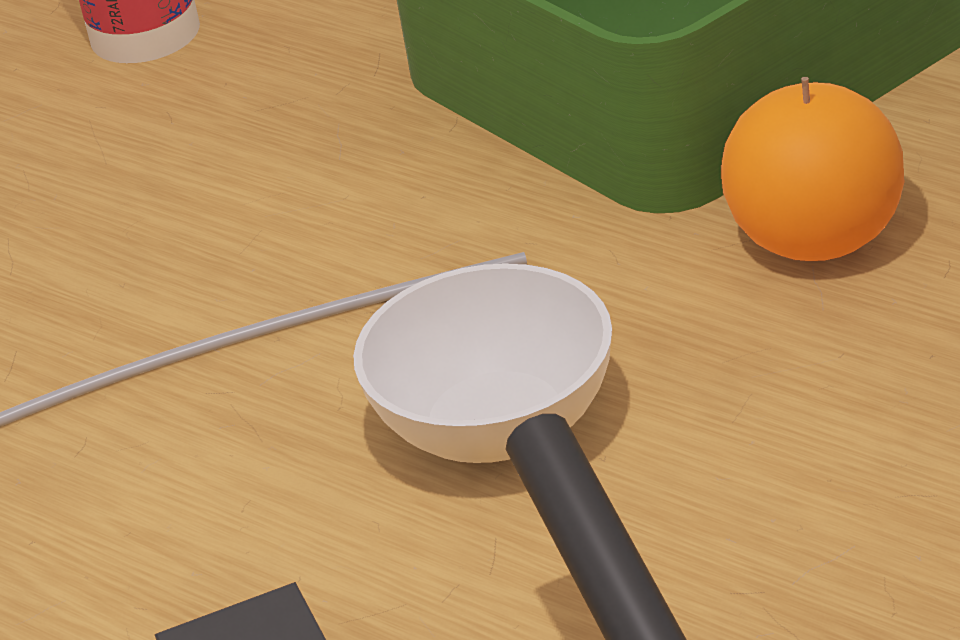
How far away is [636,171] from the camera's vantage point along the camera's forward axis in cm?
109.1

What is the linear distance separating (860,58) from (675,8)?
0.381 ft

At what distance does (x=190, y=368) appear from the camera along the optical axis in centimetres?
106.3

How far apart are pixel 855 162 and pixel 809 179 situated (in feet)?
0.059

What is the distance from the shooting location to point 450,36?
45.26 inches

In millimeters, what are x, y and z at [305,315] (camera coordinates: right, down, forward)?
(-67, -2, 1072)

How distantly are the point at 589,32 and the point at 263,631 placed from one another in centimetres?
28.6

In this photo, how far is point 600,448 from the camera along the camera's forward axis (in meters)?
0.992

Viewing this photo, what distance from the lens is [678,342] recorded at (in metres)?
1.034

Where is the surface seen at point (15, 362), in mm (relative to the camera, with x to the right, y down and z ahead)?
(-179, 16, 1082)

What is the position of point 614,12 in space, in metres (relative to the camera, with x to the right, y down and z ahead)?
(0.058, -0.133, 1.218)

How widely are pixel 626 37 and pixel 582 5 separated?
17.2cm

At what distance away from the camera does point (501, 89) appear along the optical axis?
1138 millimetres

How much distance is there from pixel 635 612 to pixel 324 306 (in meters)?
0.276

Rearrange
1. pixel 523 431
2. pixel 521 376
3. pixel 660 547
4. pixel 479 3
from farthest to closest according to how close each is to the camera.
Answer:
pixel 479 3 > pixel 521 376 > pixel 660 547 > pixel 523 431

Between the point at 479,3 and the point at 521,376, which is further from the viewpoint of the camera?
the point at 479,3

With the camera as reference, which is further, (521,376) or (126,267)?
(126,267)

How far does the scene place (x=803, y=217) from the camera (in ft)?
3.363

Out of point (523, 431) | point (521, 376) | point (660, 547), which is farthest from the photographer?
point (521, 376)

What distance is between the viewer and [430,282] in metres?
1.022

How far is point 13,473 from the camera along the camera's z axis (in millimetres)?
1027

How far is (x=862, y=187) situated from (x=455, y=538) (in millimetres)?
201
